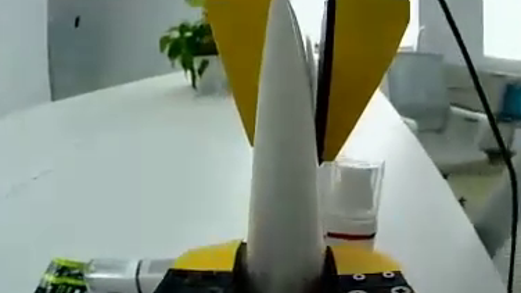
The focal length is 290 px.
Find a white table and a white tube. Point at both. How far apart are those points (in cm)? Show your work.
White table: pixel (39, 181), depth ≈ 31.3 cm
White tube: pixel (286, 196), depth ≈ 7.8 cm
Difference across the image ≈ 36.2 cm
Depth difference = 31.3 − 7.8 = 23.5 cm
Total distance = √(difference across the image² + depth difference²) = √(36.2² + 23.5²) = 43.2 cm
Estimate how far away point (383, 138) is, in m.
0.544
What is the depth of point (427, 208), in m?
0.290
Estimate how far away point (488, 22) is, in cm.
206.0
